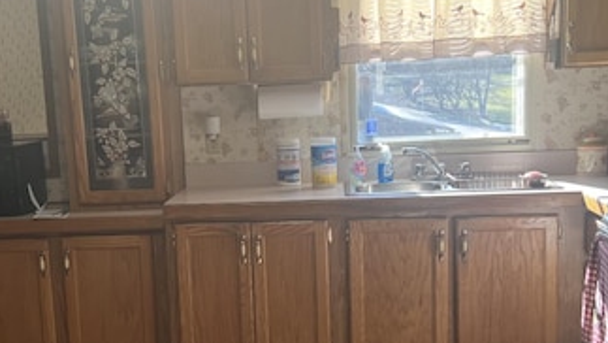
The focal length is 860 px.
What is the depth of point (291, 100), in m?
3.832
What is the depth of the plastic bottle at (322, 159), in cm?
383.2
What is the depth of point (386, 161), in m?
3.861
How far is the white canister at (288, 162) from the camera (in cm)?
385.5
